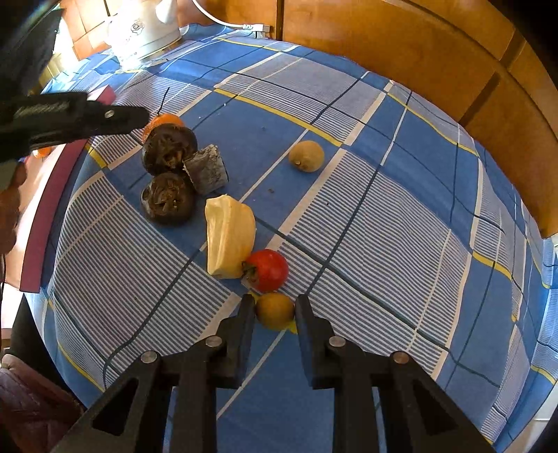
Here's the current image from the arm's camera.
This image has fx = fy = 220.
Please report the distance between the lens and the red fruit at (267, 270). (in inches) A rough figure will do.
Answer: 5 inches
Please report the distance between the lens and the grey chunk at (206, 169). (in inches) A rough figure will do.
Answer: 5 inches
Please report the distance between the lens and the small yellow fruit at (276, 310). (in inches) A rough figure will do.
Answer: 5 inches
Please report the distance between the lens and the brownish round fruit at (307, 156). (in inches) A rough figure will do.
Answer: 6 inches
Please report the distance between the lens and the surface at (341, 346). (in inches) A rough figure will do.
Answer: 3 inches
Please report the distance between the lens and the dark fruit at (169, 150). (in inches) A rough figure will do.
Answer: 5 inches
